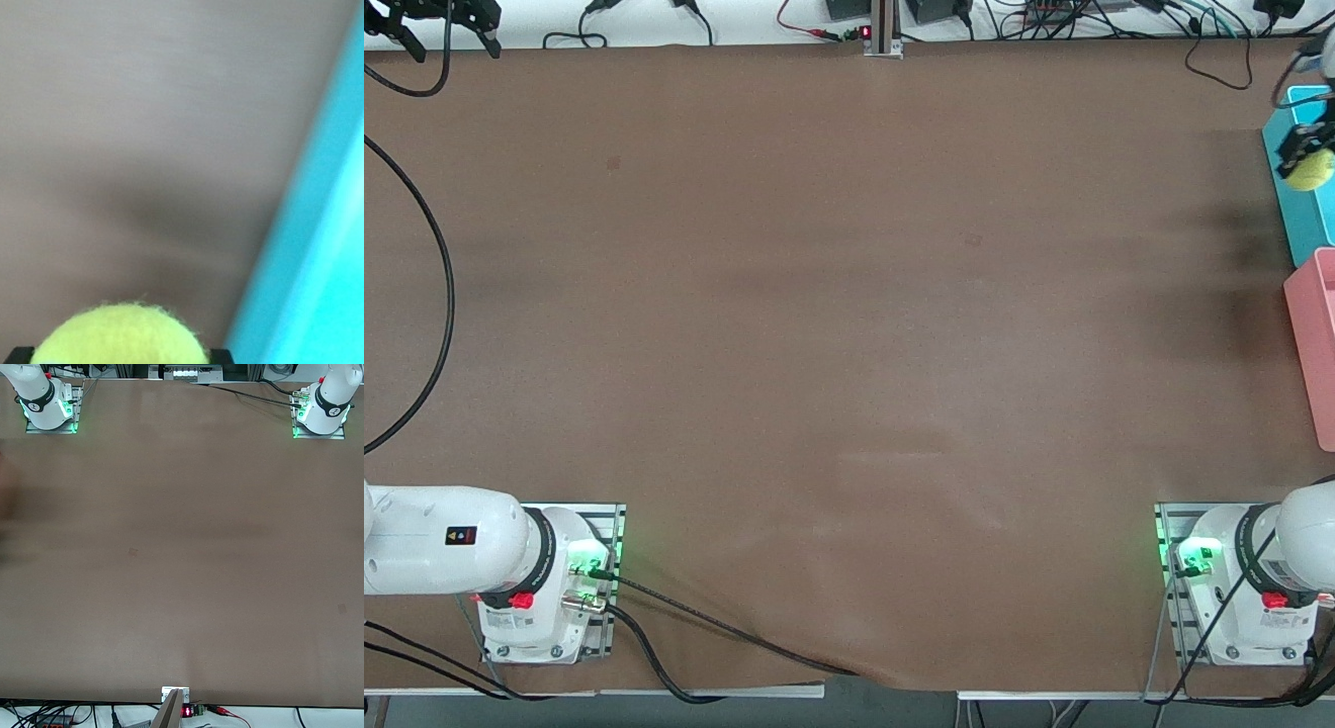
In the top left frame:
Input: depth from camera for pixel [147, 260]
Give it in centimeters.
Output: ~32.5 centimeters.
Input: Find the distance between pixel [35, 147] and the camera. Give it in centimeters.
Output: ~30.8 centimeters.
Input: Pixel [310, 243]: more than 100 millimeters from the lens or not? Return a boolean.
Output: True
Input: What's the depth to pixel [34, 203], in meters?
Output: ~0.314 meters.
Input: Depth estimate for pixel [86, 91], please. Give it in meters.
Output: ~0.305 meters.
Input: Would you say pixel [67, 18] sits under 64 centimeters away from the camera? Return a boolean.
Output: True
